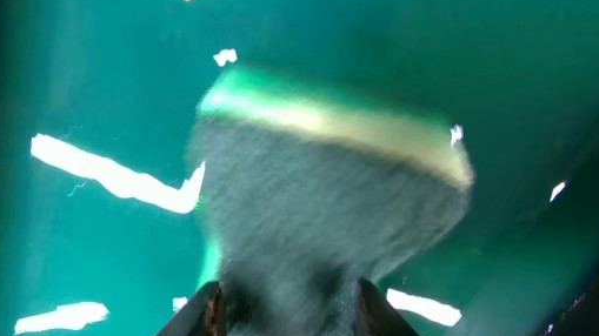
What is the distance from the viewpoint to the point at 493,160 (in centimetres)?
9.7

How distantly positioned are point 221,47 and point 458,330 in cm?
11.1

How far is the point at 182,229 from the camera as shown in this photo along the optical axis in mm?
112

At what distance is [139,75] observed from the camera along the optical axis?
93 mm

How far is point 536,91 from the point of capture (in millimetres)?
89

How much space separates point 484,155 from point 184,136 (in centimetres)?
7.7

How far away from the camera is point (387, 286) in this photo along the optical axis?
11.6 centimetres

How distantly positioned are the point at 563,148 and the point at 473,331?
6.4cm

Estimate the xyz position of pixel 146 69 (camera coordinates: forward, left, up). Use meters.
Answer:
(0.092, 0.038, 0.024)

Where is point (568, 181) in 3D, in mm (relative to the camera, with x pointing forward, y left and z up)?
(98, -69, -3)

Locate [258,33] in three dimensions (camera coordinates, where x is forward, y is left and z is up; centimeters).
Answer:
(8.7, 1.0, 3.1)

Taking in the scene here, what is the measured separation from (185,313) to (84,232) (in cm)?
5.9

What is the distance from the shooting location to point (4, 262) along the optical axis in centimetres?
12.0

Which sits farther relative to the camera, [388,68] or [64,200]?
[64,200]

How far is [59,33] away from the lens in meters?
0.090

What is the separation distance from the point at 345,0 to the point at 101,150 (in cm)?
7.4

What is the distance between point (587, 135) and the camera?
93 mm

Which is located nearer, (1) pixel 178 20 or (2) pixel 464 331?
(1) pixel 178 20

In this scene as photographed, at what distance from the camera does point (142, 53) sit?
0.091 metres

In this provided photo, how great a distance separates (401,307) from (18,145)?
12.1 centimetres

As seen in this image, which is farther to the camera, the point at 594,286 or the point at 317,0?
the point at 594,286
